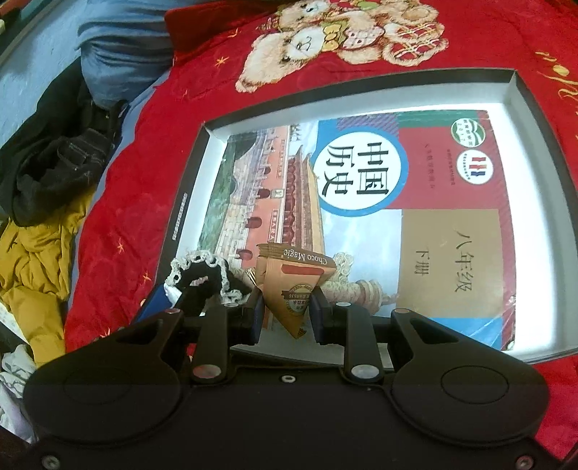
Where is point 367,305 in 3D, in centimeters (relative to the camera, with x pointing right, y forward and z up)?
(5.2, 16.4, -5.1)

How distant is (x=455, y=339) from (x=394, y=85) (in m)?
0.205

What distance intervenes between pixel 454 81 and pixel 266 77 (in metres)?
0.230

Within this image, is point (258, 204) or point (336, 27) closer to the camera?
point (258, 204)

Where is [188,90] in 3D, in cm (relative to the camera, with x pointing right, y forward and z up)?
(-16.4, 38.4, 22.7)

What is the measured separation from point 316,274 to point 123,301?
0.265 metres

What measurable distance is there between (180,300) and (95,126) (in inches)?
23.02

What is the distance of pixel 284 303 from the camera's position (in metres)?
0.122

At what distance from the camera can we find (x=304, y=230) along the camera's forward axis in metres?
0.206

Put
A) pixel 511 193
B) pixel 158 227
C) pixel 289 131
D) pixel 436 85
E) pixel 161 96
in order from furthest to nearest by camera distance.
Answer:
pixel 161 96, pixel 158 227, pixel 289 131, pixel 436 85, pixel 511 193

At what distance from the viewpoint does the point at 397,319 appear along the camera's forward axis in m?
0.077

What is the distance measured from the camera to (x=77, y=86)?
0.465 metres

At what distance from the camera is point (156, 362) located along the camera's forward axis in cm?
5.5

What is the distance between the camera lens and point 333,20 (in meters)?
0.305

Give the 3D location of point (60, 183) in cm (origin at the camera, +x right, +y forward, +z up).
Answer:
(-42.8, 36.9, 8.2)

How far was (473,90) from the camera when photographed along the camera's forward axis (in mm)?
167

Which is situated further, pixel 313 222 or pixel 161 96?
pixel 161 96

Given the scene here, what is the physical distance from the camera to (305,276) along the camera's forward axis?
0.120m

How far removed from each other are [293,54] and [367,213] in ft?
0.847

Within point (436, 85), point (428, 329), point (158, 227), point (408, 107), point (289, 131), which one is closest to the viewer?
point (428, 329)

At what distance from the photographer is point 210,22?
39.0 cm

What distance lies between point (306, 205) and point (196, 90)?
299 mm
